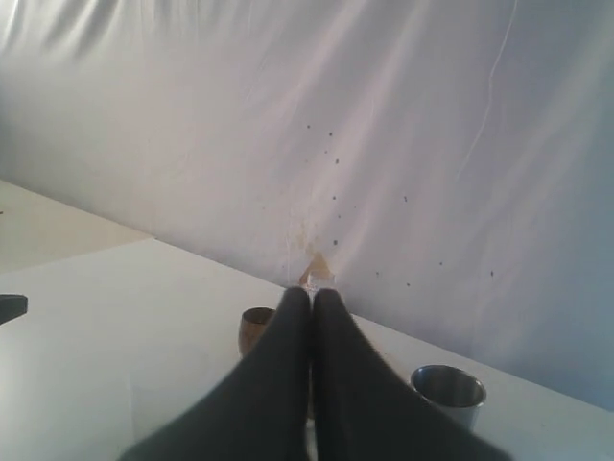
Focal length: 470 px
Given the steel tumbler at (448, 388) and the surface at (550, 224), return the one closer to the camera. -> steel tumbler at (448, 388)
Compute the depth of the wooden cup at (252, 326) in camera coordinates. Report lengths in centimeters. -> 81.2
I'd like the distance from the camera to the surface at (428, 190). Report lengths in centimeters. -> 88.5
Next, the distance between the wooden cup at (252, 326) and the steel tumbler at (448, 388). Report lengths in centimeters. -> 34.0
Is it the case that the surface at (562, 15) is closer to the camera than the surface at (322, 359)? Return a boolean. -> false
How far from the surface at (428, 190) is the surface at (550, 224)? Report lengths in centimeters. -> 20.9
